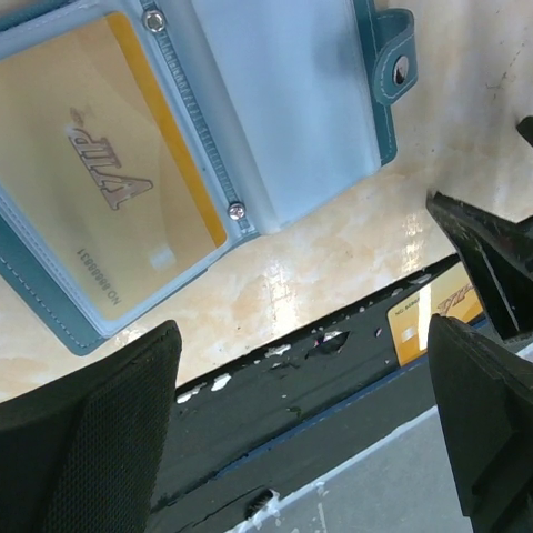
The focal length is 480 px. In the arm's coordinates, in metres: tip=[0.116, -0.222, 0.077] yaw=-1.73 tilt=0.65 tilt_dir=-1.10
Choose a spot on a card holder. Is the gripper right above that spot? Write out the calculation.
Card holder: pixel (118, 139)
Spot straight below the gripper: (232, 251)
Offset right in the picture ≈ -0.037 m
Offset up in the picture ≈ 0.053 m
Picture right, in the arm's axes = (cos(yaw), sin(yaw)) = (cos(-1.73), sin(-1.73)) = (-0.159, -0.987)
Picture up, in the arm's axes = (-sin(yaw), cos(yaw)) = (0.987, -0.159)
Move = offset right × picture right + offset up × picture up = -0.037 × (-0.159, -0.987) + 0.053 × (0.987, -0.159) = (0.058, 0.028) m
New position = tip + move = (0.116, -0.222) + (0.058, 0.028) = (0.174, -0.194) m
Distance to move = √(0.058² + 0.028²) = 0.064 m
Lined up (within 0.02 m)? 0.064 ≥ 0.02, so no
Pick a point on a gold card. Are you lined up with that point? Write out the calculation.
Gold card: pixel (59, 113)
Spot straight below the gripper: (232, 251)
Offset right in the picture ≈ -0.051 m
Offset up in the picture ≈ 0.062 m
Picture right, in the arm's axes = (cos(yaw), sin(yaw)) = (cos(-1.73), sin(-1.73)) = (-0.159, -0.987)
Picture up, in the arm's axes = (-sin(yaw), cos(yaw)) = (0.987, -0.159)
Move = offset right × picture right + offset up × picture up = -0.051 × (-0.159, -0.987) + 0.062 × (0.987, -0.159) = (0.069, 0.040) m
New position = tip + move = (0.116, -0.222) + (0.069, 0.040) = (0.185, -0.182) m
Distance to move = √(0.069² + 0.040²) = 0.080 m
Lined up (within 0.02 m)? 0.080 ≥ 0.02, so no
